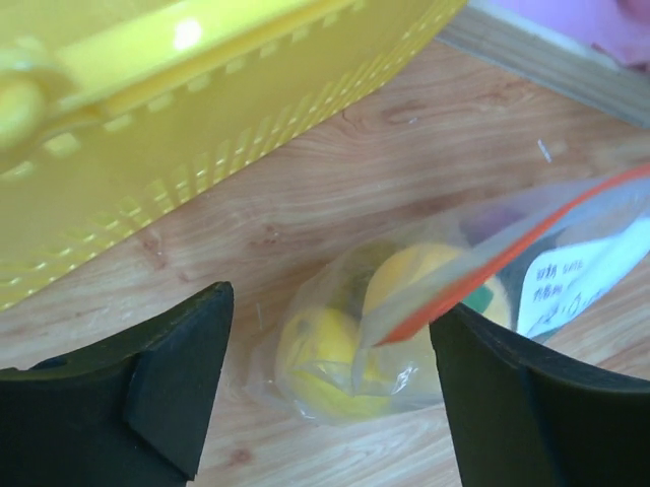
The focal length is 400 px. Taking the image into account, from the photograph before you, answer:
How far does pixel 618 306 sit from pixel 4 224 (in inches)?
19.90

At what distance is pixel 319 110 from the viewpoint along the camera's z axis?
29.8cm

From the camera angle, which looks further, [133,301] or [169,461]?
[133,301]

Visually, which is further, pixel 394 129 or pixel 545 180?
pixel 545 180

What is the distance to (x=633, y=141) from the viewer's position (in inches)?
18.22

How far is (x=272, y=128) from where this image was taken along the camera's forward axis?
0.854 feet

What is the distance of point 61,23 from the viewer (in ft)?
1.010

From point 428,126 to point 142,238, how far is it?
0.280 meters

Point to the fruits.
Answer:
(325, 355)

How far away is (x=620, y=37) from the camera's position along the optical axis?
18.10 inches

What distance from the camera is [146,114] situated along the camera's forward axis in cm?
13.5

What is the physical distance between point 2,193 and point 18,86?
0.214 ft

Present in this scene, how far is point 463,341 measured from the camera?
10.9 cm

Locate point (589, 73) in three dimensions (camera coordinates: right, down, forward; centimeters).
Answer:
(27.1, -18.2, 41.1)

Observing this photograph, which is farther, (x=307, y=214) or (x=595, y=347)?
(x=595, y=347)

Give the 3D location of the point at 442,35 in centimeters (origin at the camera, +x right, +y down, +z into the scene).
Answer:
(11.4, -21.9, 40.5)

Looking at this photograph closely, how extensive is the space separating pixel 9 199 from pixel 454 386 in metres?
0.155

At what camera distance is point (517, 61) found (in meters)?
0.416
